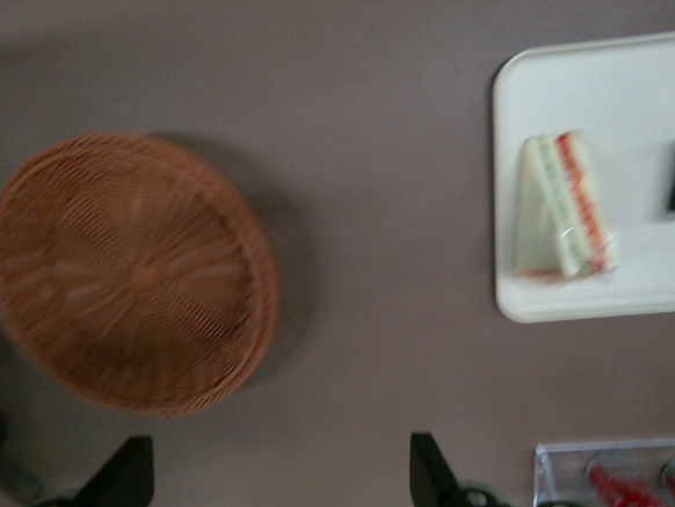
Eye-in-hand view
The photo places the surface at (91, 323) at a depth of 0.505 m.
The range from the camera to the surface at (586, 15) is 0.401 m.
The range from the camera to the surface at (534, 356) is 0.493 m.
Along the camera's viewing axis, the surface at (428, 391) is 0.514 m out.
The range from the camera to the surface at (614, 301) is 0.467 m.
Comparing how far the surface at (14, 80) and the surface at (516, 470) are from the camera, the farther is the surface at (516, 470).
